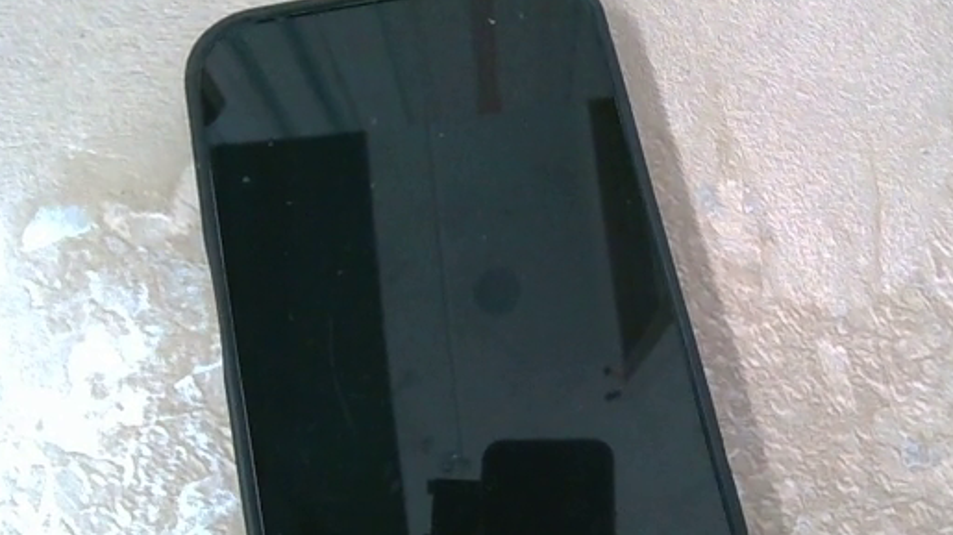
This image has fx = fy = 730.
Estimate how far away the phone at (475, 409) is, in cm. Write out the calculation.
Real span ≈ 7.6 cm
Endpoints: (236, 446), (704, 374)
Span in the image = sqrt((704 - 236)^2 + (446 - 374)^2) = 474 px
Depth = focal length * real span / span in the image = 730 * 7.6 / 474 = 11.7 cm
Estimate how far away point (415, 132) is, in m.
0.125
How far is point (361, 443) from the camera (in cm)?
11.6
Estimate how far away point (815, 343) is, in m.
0.130
